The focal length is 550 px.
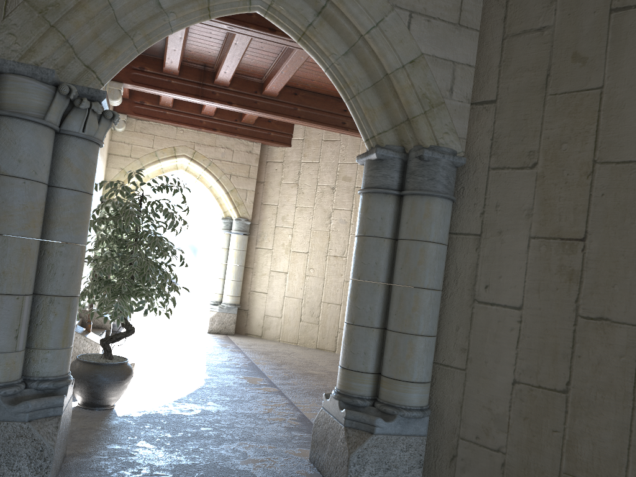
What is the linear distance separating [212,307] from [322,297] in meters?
1.69

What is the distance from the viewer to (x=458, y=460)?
272 cm

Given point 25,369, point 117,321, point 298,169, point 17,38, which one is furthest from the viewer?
point 298,169

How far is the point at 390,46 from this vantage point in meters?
2.68

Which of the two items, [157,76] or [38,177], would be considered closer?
[38,177]

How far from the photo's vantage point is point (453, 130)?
9.12 ft

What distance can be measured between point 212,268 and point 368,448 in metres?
7.73

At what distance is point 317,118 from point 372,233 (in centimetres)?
444

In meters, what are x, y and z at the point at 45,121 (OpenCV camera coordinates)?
(-1.10, -0.57, 2.21)

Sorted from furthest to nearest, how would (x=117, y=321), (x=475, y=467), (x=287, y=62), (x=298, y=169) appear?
1. (x=298, y=169)
2. (x=287, y=62)
3. (x=117, y=321)
4. (x=475, y=467)

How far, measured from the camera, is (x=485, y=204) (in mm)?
2765

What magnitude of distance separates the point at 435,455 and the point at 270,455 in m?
0.94

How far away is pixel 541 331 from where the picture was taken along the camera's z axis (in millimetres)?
2508

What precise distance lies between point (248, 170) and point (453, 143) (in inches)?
230

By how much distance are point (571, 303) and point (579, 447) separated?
61 cm

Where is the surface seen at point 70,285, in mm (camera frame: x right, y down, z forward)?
(-1086, 93, 2413)

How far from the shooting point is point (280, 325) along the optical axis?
8211 mm

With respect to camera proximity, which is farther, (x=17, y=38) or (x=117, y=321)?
(x=117, y=321)

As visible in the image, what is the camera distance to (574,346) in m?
2.41

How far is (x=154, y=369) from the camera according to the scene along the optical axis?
5080 mm

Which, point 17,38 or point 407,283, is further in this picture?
point 407,283

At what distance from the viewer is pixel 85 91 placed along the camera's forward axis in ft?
7.79

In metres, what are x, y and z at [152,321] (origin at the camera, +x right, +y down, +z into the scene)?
(-2.63, 0.91, 8.74)
